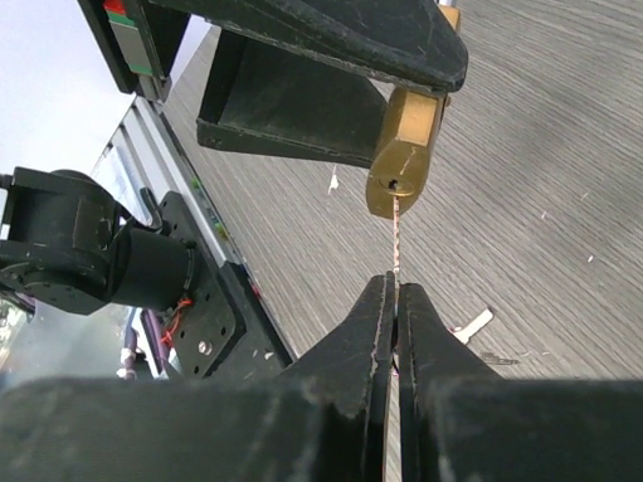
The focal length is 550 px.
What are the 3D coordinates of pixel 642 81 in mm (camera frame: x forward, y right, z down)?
(243, 156, -78)

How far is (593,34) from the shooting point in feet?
0.884

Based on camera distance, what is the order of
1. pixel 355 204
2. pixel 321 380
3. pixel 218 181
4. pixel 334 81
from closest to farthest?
pixel 321 380
pixel 334 81
pixel 355 204
pixel 218 181

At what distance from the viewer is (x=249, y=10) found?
0.126 metres

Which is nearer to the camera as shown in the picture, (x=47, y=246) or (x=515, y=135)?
(x=515, y=135)

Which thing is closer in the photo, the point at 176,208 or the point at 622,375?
the point at 622,375

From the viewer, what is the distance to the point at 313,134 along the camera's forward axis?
0.623 ft

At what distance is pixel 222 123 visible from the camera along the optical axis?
7.45 inches

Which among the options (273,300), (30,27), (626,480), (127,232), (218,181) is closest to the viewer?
(626,480)

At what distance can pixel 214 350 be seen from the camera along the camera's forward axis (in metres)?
0.427

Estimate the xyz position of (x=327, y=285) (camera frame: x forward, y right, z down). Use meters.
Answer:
(0.369, 0.006, 0.029)

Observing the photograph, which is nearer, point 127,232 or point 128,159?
point 127,232

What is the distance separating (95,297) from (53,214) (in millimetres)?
64

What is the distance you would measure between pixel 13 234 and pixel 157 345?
0.543ft

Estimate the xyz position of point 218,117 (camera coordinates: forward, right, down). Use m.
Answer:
(0.190, -0.034, -0.042)

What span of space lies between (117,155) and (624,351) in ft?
2.030

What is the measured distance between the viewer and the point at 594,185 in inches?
9.78

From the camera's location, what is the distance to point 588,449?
30 millimetres

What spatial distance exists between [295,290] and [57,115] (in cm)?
44.5

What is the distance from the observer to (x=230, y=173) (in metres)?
0.499

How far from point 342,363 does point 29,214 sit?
0.354 meters

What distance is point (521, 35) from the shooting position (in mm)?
304

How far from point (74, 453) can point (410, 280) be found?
0.292m
